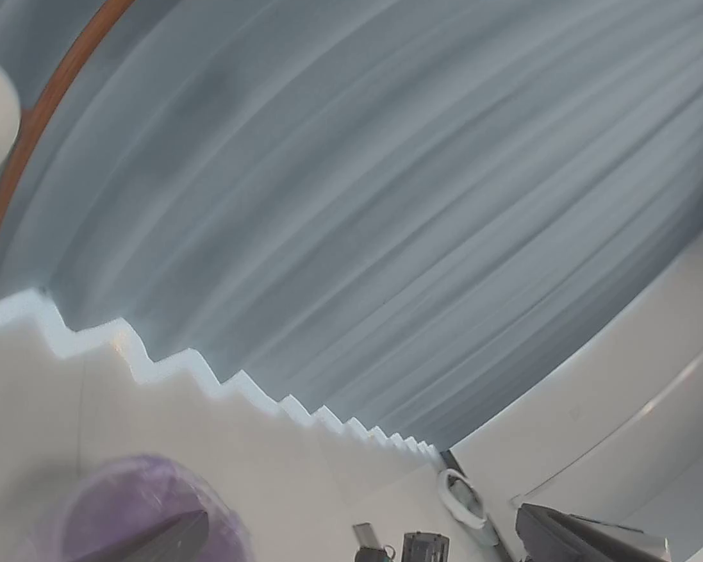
Looking at the point at <137, 247> and the point at <273, 329>, what sits nearer the lens is the point at <137, 247>.
Seen from the camera, the point at <589, 200> lies at a depth of 1.01 m.
The point at <499, 451> has a depth from the camera of 1.97 m.
The point at <493, 505> appears at a camera distance of 1.81 m.
The distance from the camera to the point at <518, 395> comes out to 2.00 m.
The distance of the point at <499, 451> from the point at <589, 200> is about 1.75 m.
